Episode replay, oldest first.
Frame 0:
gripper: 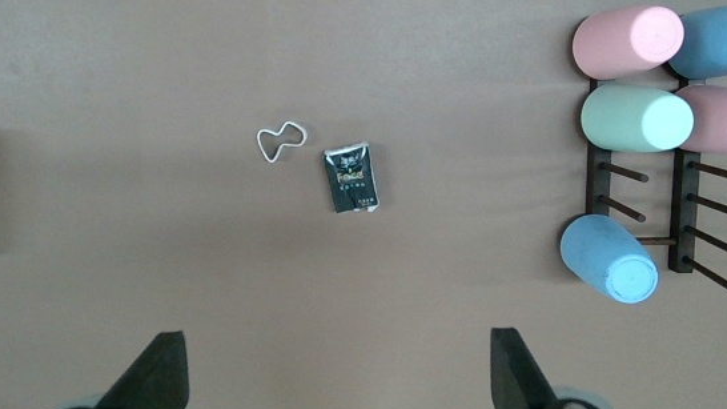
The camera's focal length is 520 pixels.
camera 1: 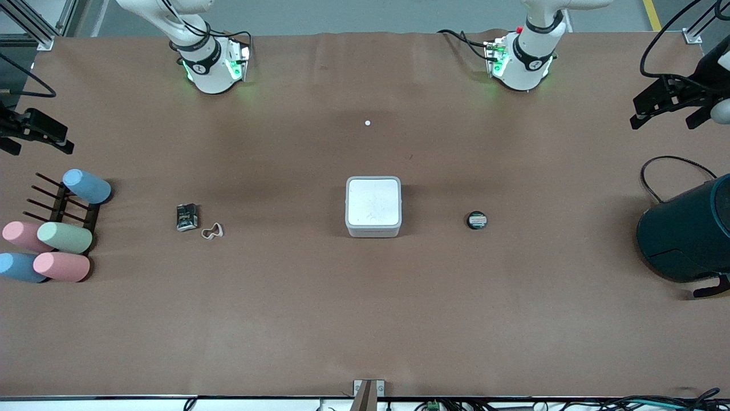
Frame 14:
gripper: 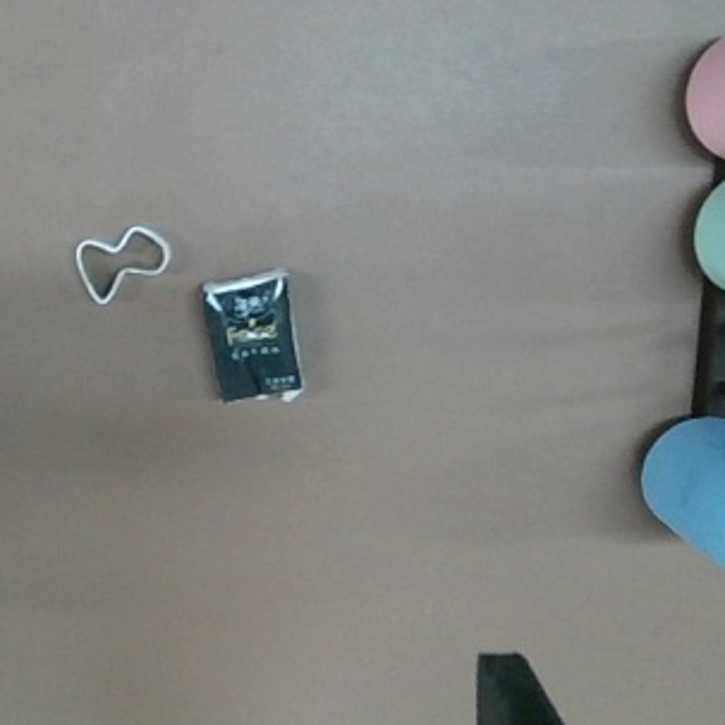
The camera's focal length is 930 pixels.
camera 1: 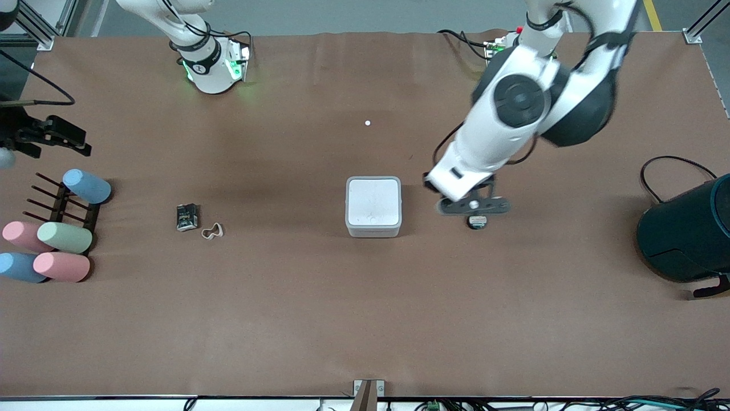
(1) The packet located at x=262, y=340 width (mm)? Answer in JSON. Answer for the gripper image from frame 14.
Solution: {"result_mm": 51}
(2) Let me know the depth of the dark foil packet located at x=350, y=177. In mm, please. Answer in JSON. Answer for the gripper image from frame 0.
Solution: {"result_mm": 595}
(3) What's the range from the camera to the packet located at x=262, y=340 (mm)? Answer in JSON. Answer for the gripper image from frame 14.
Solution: {"result_mm": 563}
